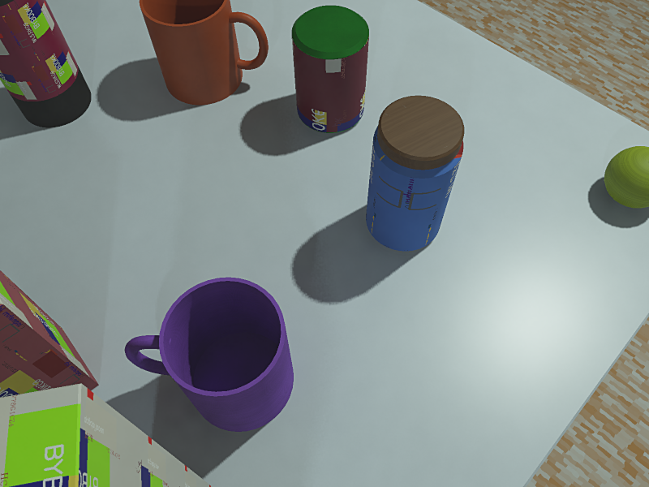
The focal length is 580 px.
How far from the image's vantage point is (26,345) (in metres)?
0.385

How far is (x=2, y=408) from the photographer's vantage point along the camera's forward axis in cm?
20.5

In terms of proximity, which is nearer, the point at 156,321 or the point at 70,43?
the point at 156,321

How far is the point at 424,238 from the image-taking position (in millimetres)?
529

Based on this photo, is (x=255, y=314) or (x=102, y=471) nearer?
(x=102, y=471)

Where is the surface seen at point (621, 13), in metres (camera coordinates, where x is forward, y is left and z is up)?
(1.728, -0.888, 0.689)

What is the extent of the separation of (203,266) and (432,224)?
216mm

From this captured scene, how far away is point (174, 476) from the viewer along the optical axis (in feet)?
1.069

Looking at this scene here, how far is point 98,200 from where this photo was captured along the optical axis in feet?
1.909

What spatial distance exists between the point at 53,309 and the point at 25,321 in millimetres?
160

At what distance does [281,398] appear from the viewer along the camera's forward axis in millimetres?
454

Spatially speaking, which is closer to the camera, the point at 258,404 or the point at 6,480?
the point at 6,480

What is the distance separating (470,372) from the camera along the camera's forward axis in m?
0.489

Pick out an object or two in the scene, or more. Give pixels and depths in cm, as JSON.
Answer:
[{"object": "jar", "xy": [413, 170], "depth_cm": 44.3}, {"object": "mug", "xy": [199, 47], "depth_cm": 58.0}, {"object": "can", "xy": [330, 67], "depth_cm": 54.0}]

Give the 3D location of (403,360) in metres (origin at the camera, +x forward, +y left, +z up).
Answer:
(0.495, -0.068, -0.100)

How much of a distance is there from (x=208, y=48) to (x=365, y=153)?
0.193 metres

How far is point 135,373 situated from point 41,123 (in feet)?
1.025

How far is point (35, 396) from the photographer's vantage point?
207 mm
